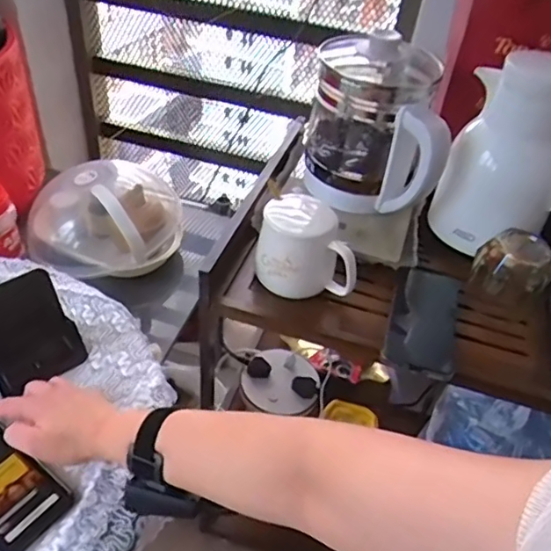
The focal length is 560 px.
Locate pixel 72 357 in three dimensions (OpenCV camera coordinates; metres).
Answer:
(-0.248, 0.100, 0.679)

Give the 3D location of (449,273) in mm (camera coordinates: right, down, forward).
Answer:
(235, -2, 750)

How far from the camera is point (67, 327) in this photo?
0.667m

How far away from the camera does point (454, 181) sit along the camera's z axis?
2.514 feet

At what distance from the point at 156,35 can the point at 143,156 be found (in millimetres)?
310

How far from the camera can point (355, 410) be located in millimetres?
873

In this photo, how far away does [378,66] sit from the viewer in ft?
2.353

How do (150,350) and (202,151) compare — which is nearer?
(150,350)

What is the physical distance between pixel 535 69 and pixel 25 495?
0.727 meters

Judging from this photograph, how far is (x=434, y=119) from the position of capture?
66.3cm

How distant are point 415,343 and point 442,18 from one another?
53.1 centimetres

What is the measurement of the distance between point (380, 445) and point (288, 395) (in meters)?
0.487

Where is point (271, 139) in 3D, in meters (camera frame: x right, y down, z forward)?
(-0.008, -0.299, 1.220)

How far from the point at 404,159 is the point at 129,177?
1.686 ft

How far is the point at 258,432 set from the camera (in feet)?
1.395

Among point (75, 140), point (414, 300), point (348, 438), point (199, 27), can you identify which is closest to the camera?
point (348, 438)

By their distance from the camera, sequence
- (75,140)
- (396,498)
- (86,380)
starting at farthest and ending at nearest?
1. (75,140)
2. (86,380)
3. (396,498)

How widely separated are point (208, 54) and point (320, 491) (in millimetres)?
974

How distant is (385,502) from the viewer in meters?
0.357

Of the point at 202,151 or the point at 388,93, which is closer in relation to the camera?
the point at 388,93

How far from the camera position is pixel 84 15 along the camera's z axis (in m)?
1.127

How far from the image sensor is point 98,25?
1142 mm

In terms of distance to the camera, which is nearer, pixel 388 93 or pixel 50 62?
pixel 388 93
